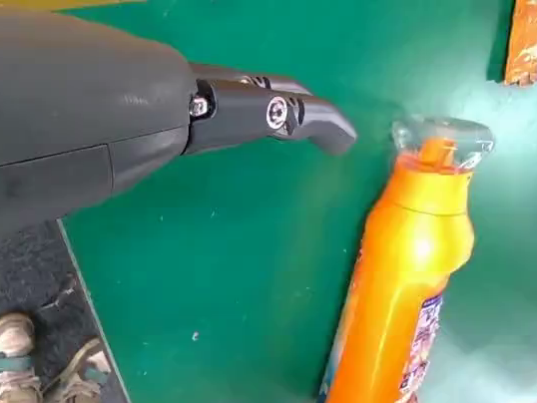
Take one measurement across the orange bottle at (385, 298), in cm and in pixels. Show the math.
Real size ≈ 6.8 cm
Edge pixels: (348, 288), (439, 313)
Size in pixels = √((439 - 348)² + (313 - 288)²) = 94 px
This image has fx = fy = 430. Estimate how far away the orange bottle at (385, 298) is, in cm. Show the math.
Distance = focal length × real size / size in pixels = 430 × 6.8 / 94 = 31.1 cm
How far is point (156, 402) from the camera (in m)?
0.292
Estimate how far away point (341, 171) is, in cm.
28.7
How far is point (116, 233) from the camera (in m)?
0.223
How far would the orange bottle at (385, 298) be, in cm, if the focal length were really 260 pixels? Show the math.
Distance = focal length × real size / size in pixels = 260 × 6.8 / 94 = 18.8 cm
